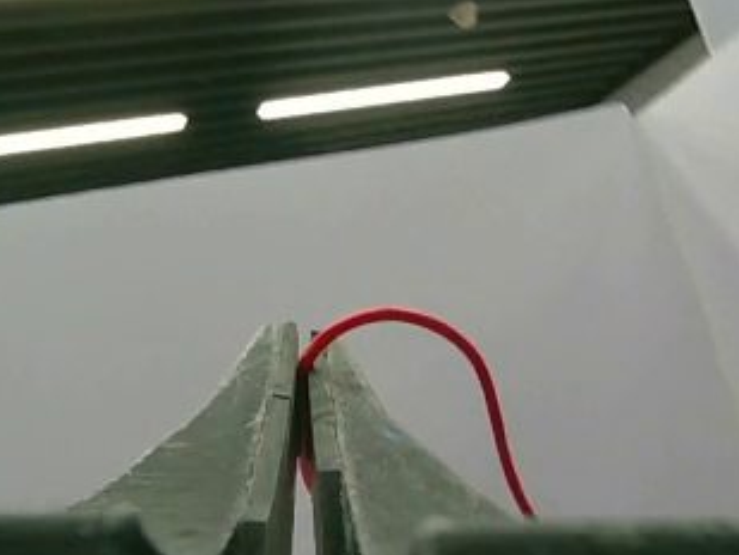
[INFO] 3D dist pixel (391,10) to pixel (137,25): 0.79 m.
[INFO] pixel (137,25) camera range: 2.47 m.
[INFO] range delta pixel (46,20) minus pixel (352,166): 1.54 m.
[INFO] sensor-to-pixel (646,13) distance: 3.45 m.
